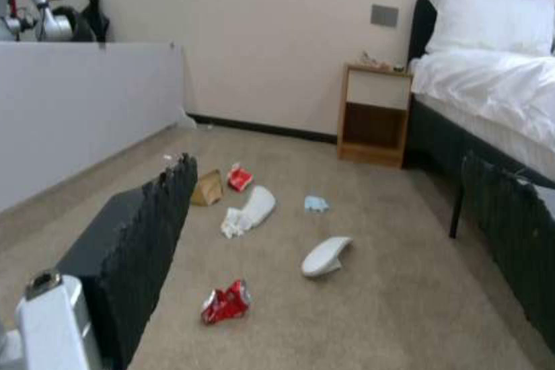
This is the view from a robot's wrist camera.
Question: What's the end-to-end length of the crushed red can seen at (229, 304) (inches)? Reply in plain English.
Answer: It measures roughly 4.5 in.

Question: what depth is the crushed red can seen at (229, 304) at
(in inches) Reply in plain English.
Answer: Close to 31.9 in.

